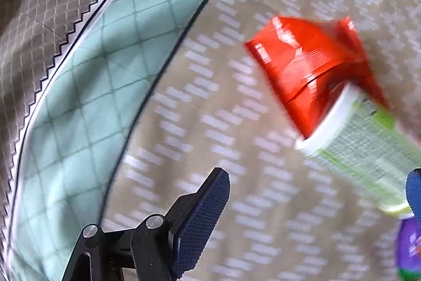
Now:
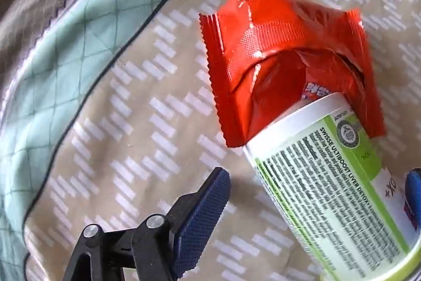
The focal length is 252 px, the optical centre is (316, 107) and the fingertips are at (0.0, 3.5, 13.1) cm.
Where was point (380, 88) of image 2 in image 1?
[374, 77]
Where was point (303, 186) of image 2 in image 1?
[358, 152]
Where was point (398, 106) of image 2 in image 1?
[387, 87]
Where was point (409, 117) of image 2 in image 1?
[395, 94]
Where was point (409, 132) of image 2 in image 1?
[398, 105]
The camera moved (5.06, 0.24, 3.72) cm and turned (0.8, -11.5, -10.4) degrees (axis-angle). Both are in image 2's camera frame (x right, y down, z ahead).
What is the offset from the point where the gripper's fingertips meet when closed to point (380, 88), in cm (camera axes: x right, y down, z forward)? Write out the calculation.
Match in image 1: (374, 77)
Lens distortion: small
With the camera's turn undone = (374, 77) rotated by (-0.8, 11.5, 10.4) degrees = (435, 95)
Shift in x = 435 - 380 = 55 px
Pixels from centre = 435 - 316 = 119 px
Depth = (focal length · move right - pixels from centre · move ahead) / shift = (252 · 5.06 - 119 · 3.72) / 55 = (1275.12 - 442.68) / 55 = 832.44 / 55 = 15.1 cm
Right of the camera = (x - centre x) · depth / focal length = (380 - 316) · 15.1 / 252 = 3.8 cm
Down from the camera = (y - centre y) · depth / focal length = (88 - 107) · 15.1 / 252 = -1.1 cm
From the fingertips = (right, down, depth) - fingertips = (3.8, -1.1, 15.1) - (0.0, 3.5, 13.1) = (3.8, -4.6, 2.0) cm
Would closing now pinch that exact spot? no
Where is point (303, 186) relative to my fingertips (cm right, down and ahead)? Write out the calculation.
Match in image 1: (358, 152)
Lens distortion: small
With the camera's turn undone = (358, 152) rotated by (-0.8, 11.5, 10.4) degrees = (403, 170)
Shift in x = 403 - 303 = 100 px
Pixels from centre = 403 - 316 = 87 px
Depth = (focal length · move right - pixels from centre · move ahead) / shift = (252 · 5.06 - 87 · 3.72) / 100 = (1275.12 - 323.64) / 100 = 951.48 / 100 = 9.5 cm
Right of the camera = (x - centre x) · depth / focal length = (303 - 316) · 9.5 / 252 = -0.5 cm
Down from the camera = (y - centre y) · depth / focal length = (186 - 107) · 9.5 / 252 = 3.0 cm
From the fingertips = (right, down, depth) - fingertips = (-0.5, 3.0, 9.5) - (0.0, 3.5, 13.1) = (-0.5, -0.5, -3.6) cm
Would closing now pinch that exact spot? maybe
